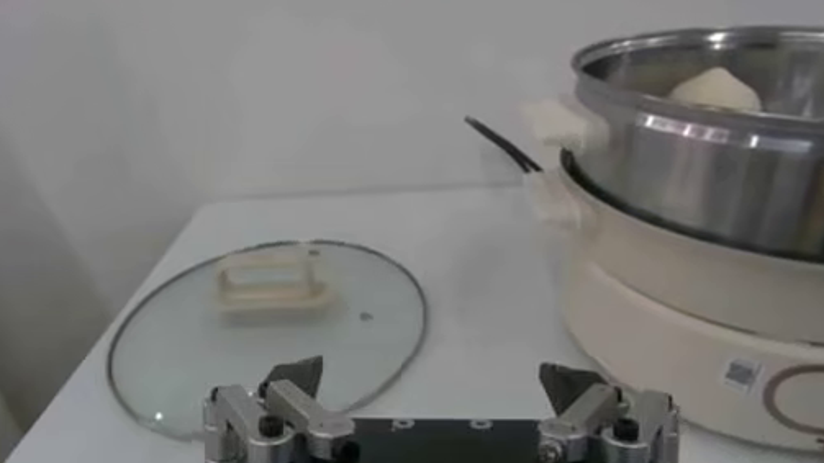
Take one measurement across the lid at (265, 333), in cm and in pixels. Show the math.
Real size ≈ 27.8 cm
Edge pixels: (107, 363), (424, 305)
Size in the image = √((424 − 107)² + (363 − 305)²) = 322 px
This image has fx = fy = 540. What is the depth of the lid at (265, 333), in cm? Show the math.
Distance from the camera = focal length × real size ÷ size in the image = 540 × 27.8 ÷ 322 = 46.6 cm
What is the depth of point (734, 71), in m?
0.466
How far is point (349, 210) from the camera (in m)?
0.683
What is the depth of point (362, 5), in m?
0.612
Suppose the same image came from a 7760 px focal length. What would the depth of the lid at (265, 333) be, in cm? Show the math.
Distance from the camera = focal length × real size ÷ size in the image = 7760 × 27.8 ÷ 322 = 670.0 cm
